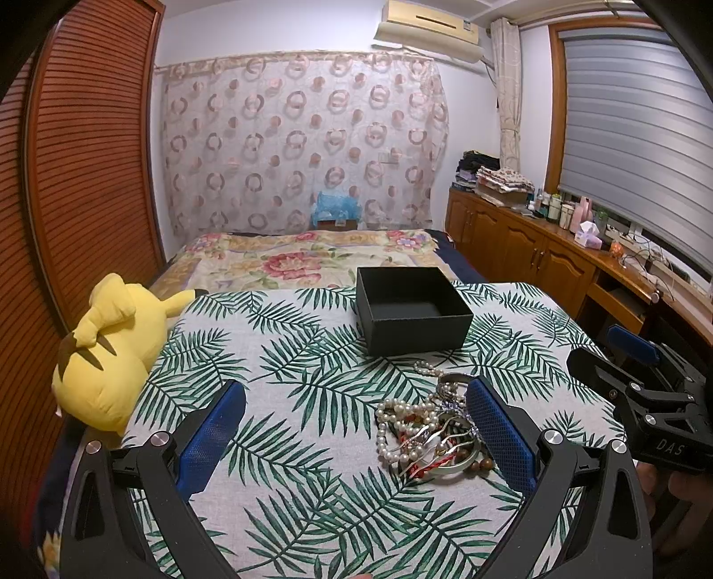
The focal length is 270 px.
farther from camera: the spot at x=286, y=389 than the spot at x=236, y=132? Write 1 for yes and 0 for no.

0

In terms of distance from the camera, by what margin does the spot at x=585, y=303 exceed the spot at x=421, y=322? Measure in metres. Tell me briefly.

Something like 0.70 m.

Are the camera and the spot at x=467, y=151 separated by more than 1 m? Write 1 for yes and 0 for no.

1

